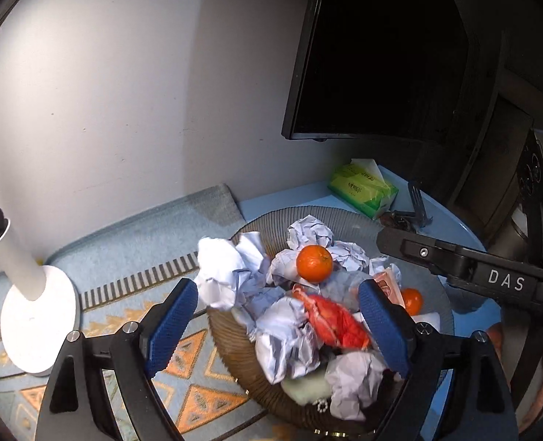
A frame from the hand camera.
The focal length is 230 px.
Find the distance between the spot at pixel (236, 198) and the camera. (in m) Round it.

0.40 metres

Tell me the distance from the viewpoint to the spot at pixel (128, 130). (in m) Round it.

0.22 metres

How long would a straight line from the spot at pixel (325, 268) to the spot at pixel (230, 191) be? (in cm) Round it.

22 centimetres

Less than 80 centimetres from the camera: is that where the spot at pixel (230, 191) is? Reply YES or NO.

YES

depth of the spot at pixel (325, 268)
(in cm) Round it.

21 centimetres

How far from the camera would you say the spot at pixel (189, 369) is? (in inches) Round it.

7 inches

